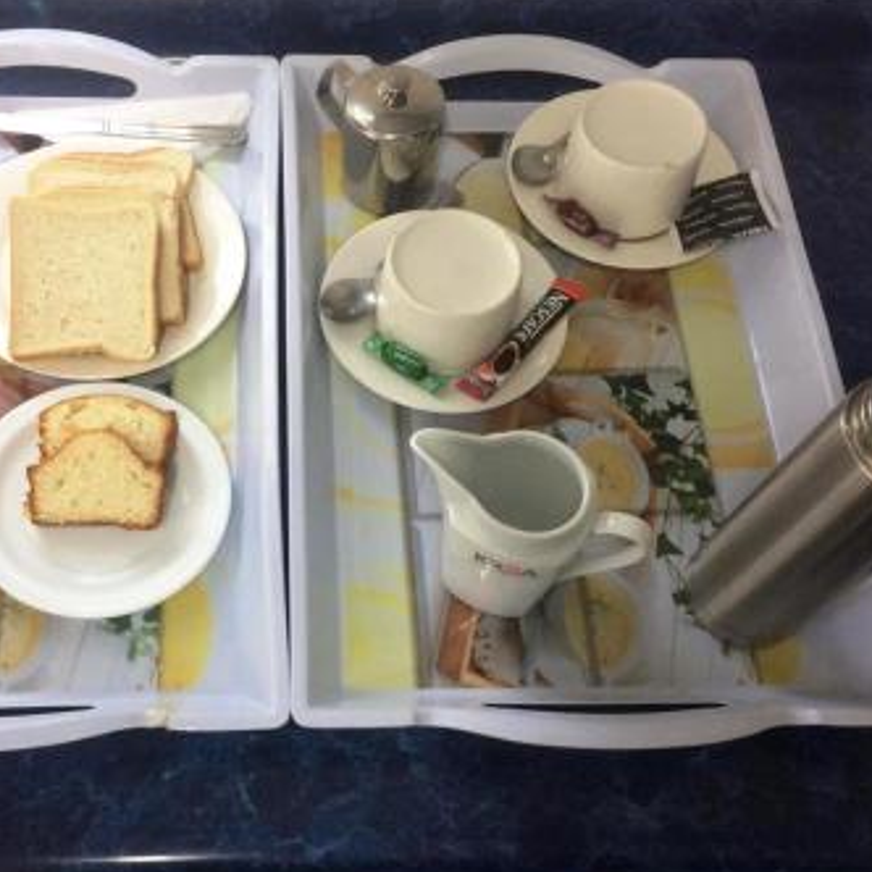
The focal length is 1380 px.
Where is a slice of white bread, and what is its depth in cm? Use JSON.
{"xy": [130, 177], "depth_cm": 91.5}
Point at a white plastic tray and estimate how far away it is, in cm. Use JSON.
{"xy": [786, 382], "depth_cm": 86.1}
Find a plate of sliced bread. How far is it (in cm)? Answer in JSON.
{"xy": [95, 258], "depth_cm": 87.6}
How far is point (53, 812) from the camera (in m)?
0.734
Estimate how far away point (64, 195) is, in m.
0.903
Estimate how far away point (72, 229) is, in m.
0.886
